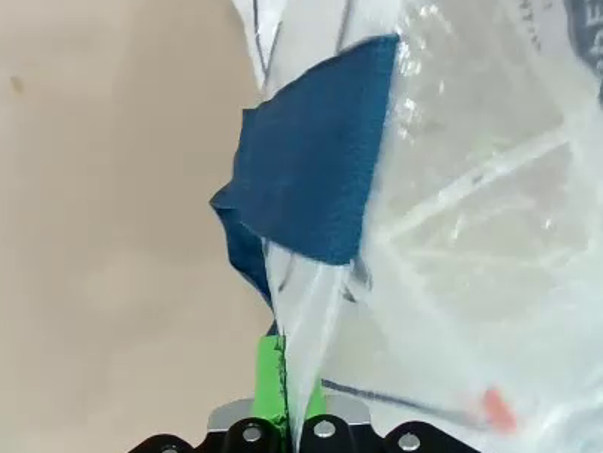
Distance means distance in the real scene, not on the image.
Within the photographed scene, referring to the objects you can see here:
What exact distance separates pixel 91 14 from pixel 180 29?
0.061 m

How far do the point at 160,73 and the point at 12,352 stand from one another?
0.243 metres

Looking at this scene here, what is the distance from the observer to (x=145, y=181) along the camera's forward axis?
0.362m

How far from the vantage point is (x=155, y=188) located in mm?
366

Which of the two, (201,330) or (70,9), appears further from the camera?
(201,330)

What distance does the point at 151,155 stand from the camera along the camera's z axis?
0.358m

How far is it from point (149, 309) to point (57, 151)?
0.135 meters

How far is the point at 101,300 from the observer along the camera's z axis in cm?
38.1

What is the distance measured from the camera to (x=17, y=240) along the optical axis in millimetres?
352

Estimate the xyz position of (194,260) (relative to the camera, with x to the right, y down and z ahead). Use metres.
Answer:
(-0.078, 0.024, 0.389)

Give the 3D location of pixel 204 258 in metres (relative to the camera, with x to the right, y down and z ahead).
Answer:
(-0.071, 0.023, 0.391)

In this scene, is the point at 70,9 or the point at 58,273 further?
the point at 58,273

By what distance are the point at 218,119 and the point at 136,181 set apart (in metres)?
0.071

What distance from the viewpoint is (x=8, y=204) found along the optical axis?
13.49 inches

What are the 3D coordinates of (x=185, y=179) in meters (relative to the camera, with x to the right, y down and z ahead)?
(-0.081, -0.033, 0.369)

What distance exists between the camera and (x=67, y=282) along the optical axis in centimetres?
37.1

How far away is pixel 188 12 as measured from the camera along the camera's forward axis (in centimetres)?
33.3

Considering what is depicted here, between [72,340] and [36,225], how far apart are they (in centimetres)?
9.5

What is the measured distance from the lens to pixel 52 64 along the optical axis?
32.2 cm

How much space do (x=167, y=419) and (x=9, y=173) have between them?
23.6cm
